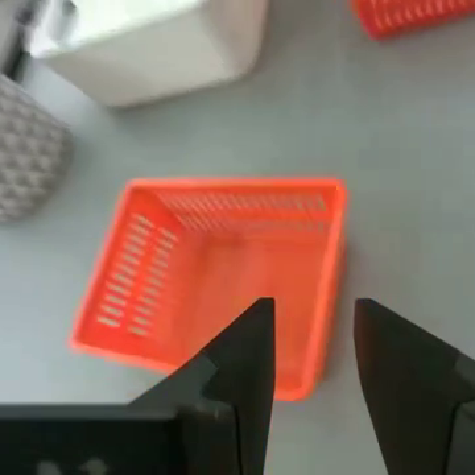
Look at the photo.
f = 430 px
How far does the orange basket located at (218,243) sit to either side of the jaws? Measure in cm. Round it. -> Left 5 cm
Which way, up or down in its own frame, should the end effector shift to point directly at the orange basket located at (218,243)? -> Down
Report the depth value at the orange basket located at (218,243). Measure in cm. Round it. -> Around 31 cm
